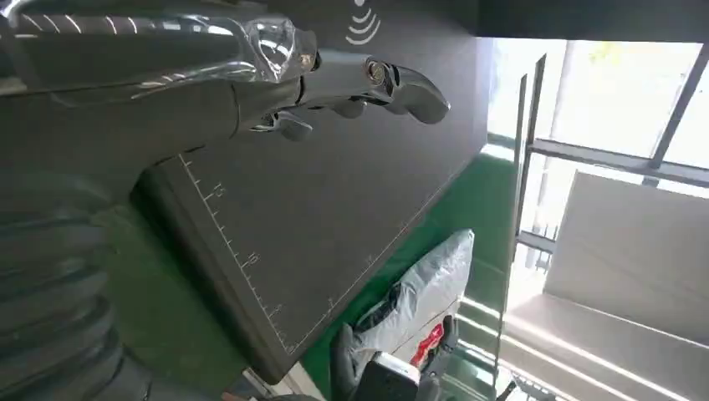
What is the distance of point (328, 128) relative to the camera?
219 mm

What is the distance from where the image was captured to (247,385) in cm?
25.5

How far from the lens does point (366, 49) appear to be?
0.224 meters

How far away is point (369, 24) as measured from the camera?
8.73 inches
